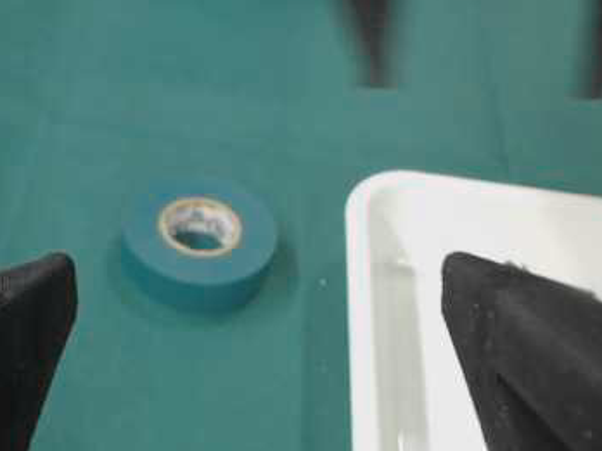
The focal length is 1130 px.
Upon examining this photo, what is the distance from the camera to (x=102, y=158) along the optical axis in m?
0.540

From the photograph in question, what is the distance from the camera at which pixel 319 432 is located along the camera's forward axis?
0.448 m

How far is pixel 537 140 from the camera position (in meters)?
0.614

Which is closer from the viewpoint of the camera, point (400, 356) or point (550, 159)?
point (400, 356)

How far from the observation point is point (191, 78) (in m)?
0.598

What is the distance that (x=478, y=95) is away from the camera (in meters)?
0.634

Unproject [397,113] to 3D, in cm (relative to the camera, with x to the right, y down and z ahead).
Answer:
(5.2, -6.1, 60.9)

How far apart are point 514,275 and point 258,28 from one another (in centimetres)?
52.3

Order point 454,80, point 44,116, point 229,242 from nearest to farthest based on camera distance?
1. point 229,242
2. point 44,116
3. point 454,80

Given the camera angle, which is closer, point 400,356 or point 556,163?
point 400,356

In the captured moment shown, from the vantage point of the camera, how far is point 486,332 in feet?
0.446

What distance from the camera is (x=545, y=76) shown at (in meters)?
0.661

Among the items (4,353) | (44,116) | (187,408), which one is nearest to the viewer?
(4,353)

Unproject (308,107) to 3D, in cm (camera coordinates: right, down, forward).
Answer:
(0.4, -6.2, 59.7)

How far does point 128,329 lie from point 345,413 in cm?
9.6

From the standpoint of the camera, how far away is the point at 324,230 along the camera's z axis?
1.746 feet

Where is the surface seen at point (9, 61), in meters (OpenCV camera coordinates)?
(-0.151, -0.085, 0.580)

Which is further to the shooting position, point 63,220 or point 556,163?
point 556,163

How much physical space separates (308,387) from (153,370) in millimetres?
64

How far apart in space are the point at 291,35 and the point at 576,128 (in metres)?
0.168

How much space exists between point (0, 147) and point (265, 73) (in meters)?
0.154

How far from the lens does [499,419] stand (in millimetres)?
134

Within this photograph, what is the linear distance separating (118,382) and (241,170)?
0.476 ft
